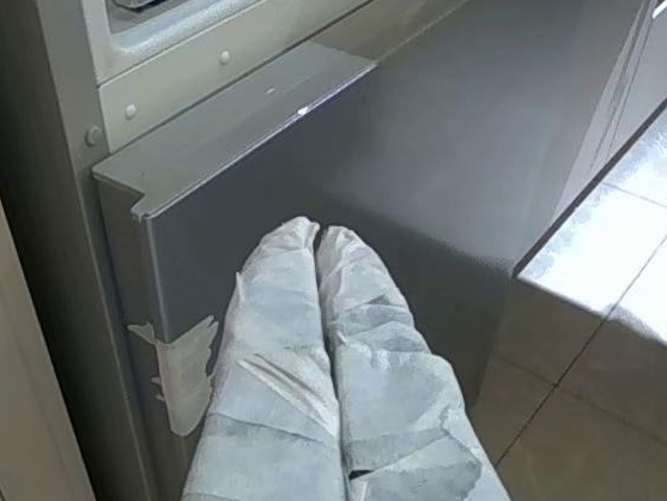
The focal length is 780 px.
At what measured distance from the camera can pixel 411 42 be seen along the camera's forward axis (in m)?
0.573

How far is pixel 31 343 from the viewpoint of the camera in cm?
48.9

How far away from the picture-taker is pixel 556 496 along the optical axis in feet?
4.165

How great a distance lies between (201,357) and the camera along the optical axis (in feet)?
1.665

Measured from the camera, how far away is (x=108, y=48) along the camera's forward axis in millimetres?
418

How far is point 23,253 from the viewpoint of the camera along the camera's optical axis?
19.82 inches

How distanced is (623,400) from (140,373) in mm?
1051

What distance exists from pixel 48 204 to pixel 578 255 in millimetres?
1308

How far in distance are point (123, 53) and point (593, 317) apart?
1.224 metres

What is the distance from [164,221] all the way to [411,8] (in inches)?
11.20

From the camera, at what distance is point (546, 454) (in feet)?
4.336

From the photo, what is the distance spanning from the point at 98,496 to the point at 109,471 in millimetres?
61

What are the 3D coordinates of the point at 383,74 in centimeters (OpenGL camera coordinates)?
(3.2, 12.1, -55.6)

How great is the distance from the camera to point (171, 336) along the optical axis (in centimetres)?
47.4

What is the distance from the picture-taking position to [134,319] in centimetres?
49.0

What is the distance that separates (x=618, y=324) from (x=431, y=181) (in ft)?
2.892

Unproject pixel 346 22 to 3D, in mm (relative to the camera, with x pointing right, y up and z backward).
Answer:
(7, 164, -576)

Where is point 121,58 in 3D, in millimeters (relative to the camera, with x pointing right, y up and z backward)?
(-119, 107, -430)

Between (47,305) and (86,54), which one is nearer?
(86,54)
